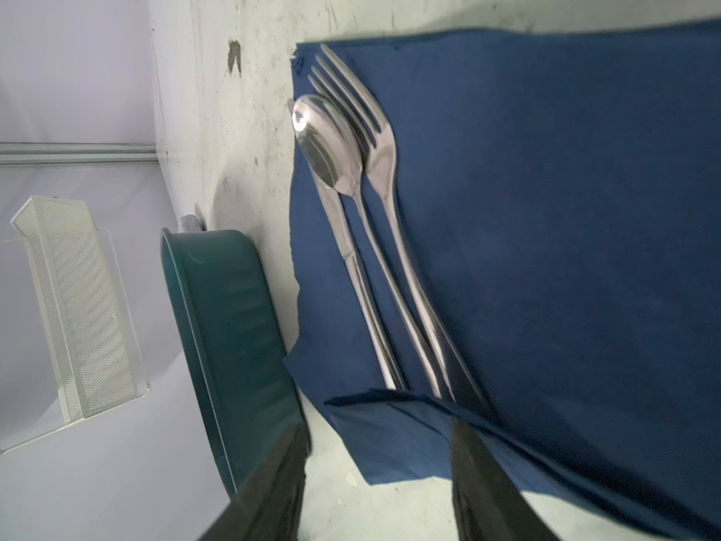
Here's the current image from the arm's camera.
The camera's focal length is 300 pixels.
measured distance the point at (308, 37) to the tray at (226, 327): 191 millimetres
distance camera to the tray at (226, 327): 240 millimetres
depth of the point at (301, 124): 139 millimetres
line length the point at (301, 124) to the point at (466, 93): 80 millimetres
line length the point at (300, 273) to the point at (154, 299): 597 millimetres
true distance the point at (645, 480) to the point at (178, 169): 619 millimetres
